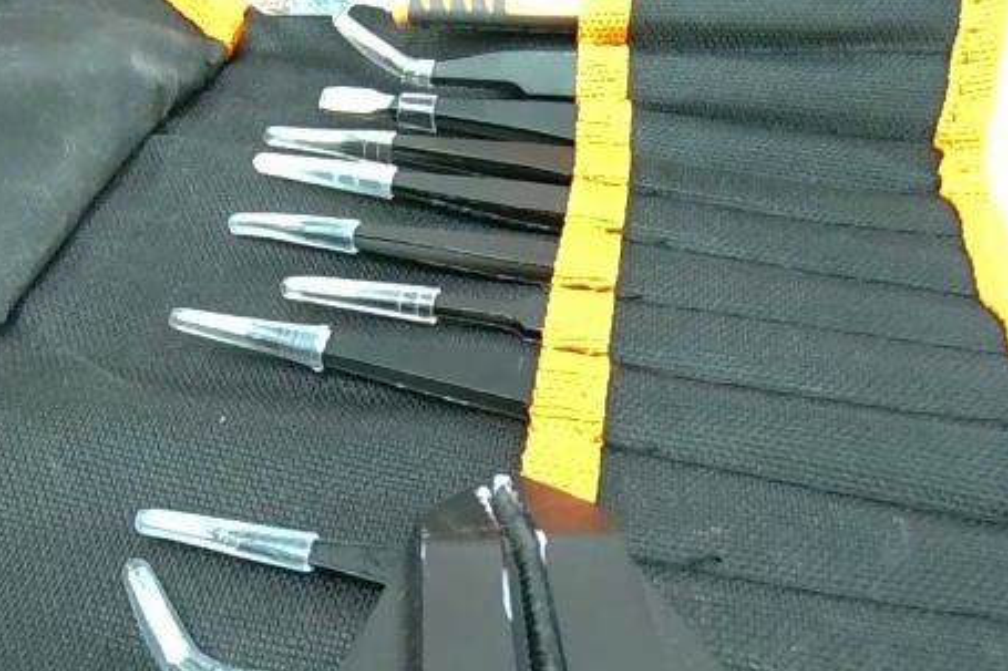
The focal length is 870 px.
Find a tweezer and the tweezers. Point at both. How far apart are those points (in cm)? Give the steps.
Tweezer: at (512, 257), depth ≈ 14.3 cm
Tweezers: at (537, 71), depth ≈ 17.2 cm
Offset in the image plane ≈ 4.5 cm
Depth offset = 17.2 - 14.3 = 2.9 cm
Distance = sqrt(offset in the image plane^2 + depth offset^2) = sqrt(4.5^2 + 2.9^2) = 5.4 cm
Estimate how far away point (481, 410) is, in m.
0.13
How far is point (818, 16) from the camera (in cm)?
16.3
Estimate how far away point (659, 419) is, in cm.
12.3
